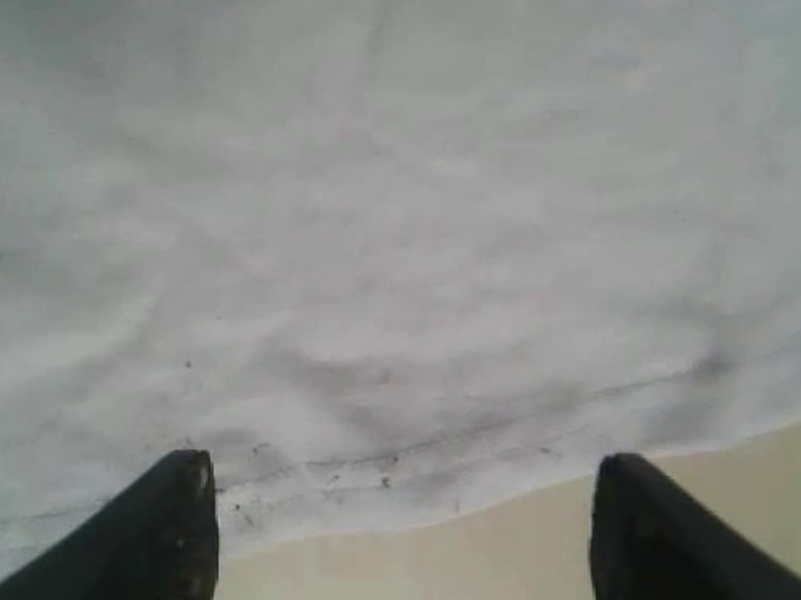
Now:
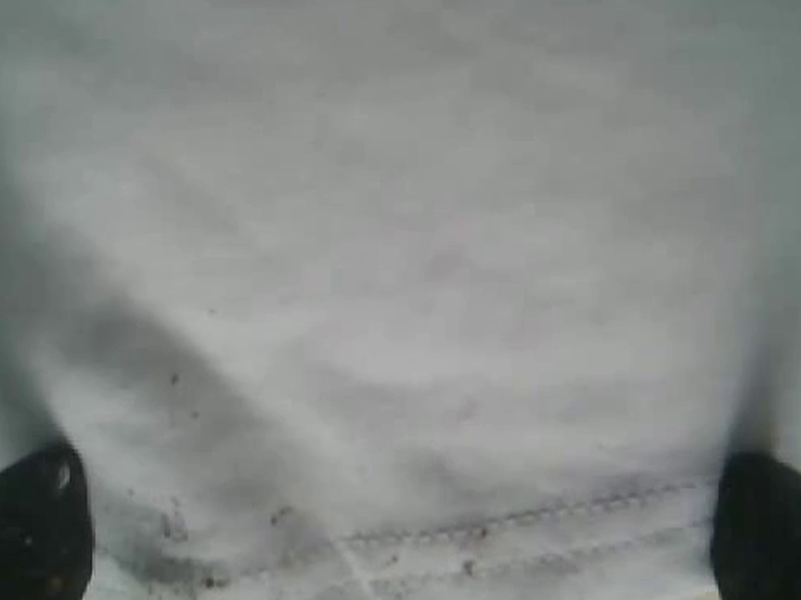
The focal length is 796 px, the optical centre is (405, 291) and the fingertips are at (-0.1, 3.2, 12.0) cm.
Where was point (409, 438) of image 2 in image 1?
[348, 398]
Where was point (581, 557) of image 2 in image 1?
[457, 470]
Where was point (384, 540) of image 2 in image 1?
[331, 466]
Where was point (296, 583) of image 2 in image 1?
[270, 490]
